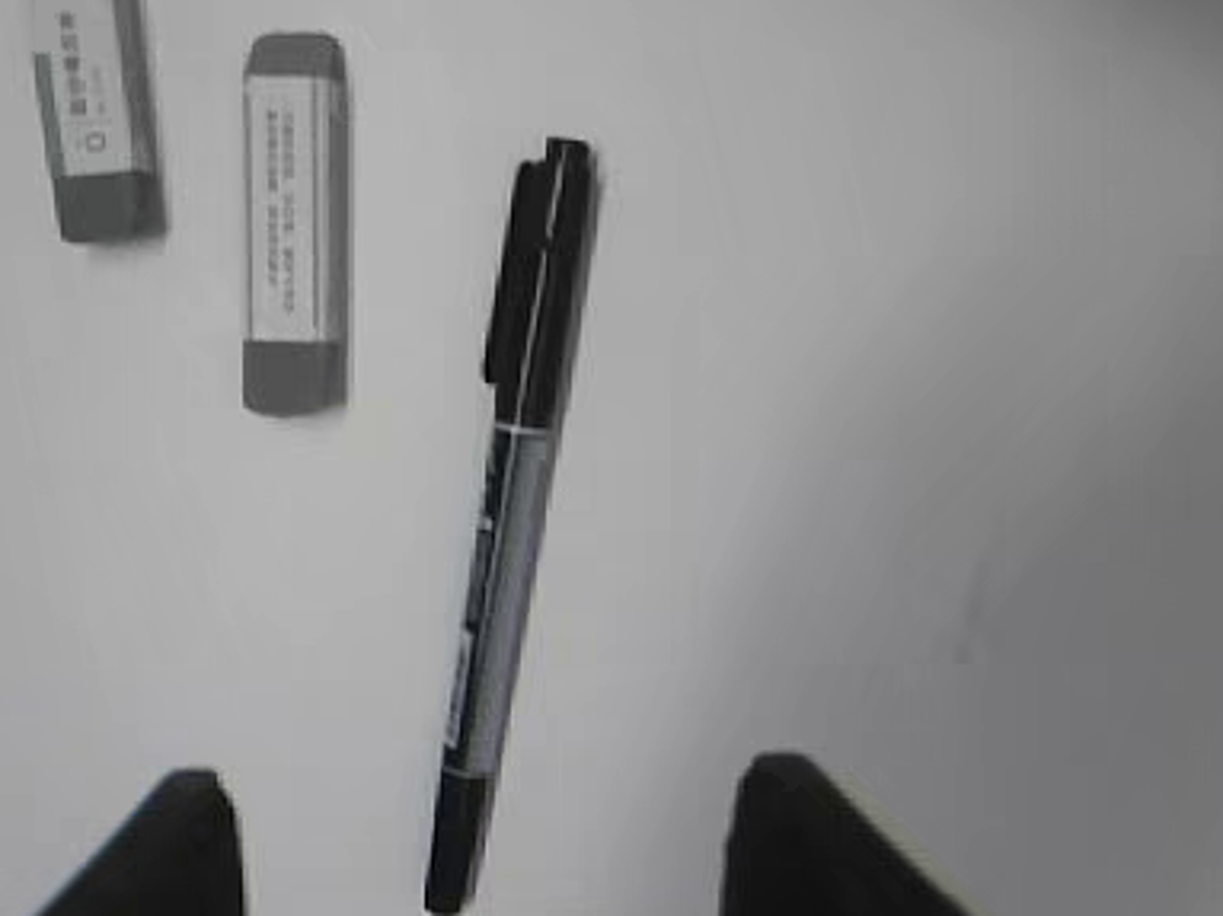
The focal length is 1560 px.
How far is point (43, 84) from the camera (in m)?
0.27
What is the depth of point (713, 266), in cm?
27.0
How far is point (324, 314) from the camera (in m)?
0.27
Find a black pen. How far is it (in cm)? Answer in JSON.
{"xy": [554, 189], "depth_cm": 26.4}
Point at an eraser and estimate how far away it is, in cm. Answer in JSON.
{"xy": [292, 365], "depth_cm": 27.2}
